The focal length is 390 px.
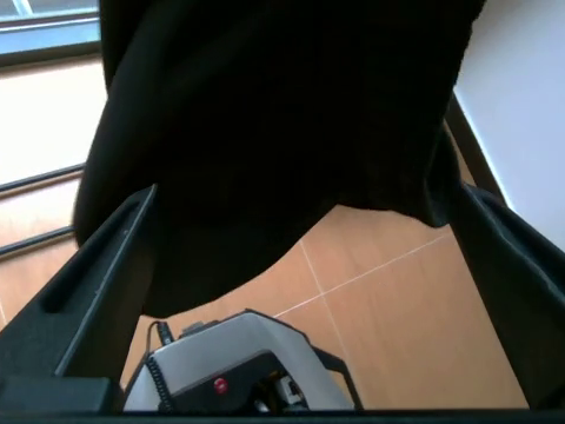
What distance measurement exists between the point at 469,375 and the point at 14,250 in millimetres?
1481

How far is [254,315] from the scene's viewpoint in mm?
912

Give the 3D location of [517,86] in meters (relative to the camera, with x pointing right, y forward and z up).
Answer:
(0.830, 1.342, 0.443)

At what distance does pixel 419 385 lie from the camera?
1.267m

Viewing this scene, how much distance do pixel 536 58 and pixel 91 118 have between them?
1.442 m

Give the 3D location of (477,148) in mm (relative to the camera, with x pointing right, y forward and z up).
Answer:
(794, 1553, 257)

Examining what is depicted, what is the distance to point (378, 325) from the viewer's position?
128.0cm

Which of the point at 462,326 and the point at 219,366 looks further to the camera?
the point at 462,326

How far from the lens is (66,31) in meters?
1.152

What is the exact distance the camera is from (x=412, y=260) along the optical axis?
1392 millimetres

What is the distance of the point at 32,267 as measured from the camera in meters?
1.009

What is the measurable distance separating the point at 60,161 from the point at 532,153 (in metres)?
1.568

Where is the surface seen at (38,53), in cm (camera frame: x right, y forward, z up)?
(-72.1, 111.7, 46.8)

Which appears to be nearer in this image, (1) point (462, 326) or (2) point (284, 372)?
(2) point (284, 372)

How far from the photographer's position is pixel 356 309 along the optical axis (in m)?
1.271

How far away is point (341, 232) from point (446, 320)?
1.644 ft

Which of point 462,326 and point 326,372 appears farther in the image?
point 462,326

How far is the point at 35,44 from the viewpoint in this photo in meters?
1.109

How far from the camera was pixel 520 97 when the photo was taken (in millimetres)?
1342

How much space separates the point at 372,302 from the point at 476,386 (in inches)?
19.18

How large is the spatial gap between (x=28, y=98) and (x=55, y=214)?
0.366m
